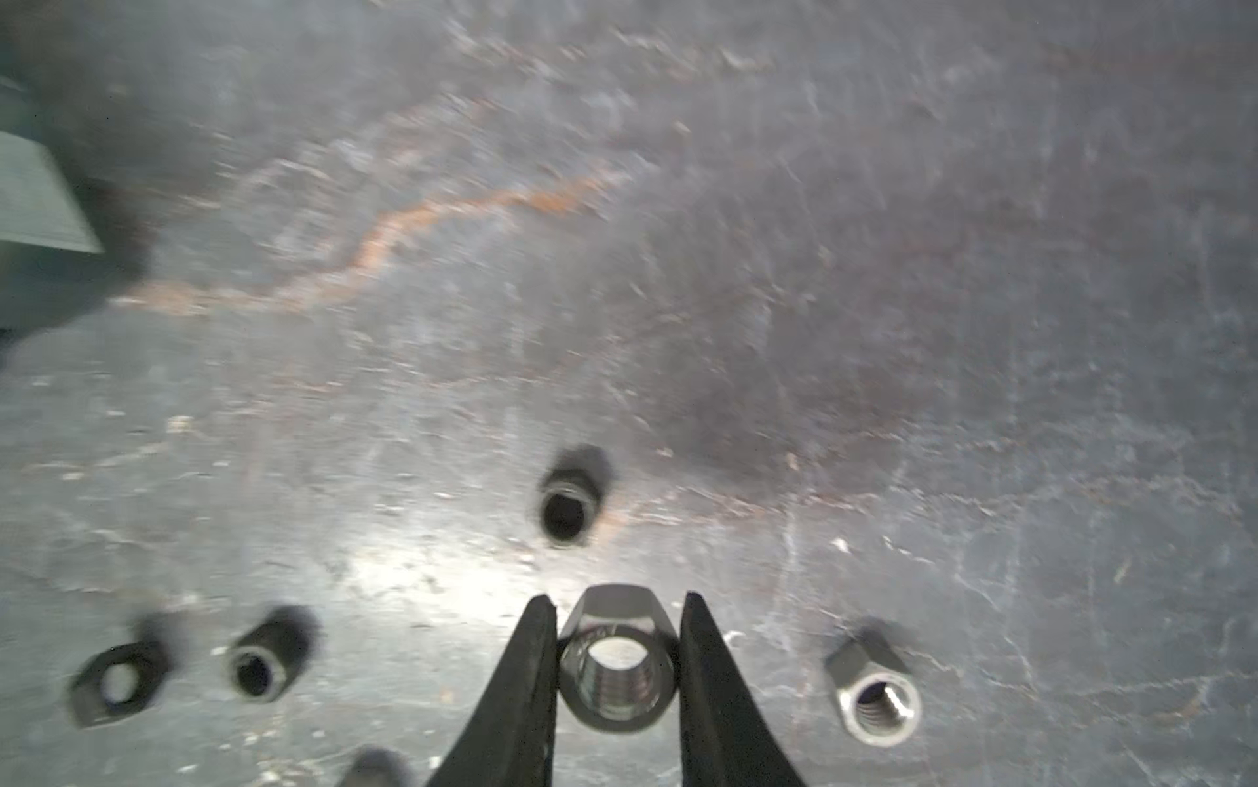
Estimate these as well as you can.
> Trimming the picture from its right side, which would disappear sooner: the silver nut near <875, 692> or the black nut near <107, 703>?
the silver nut
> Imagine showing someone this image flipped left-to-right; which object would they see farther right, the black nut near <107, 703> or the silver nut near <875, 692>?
the black nut
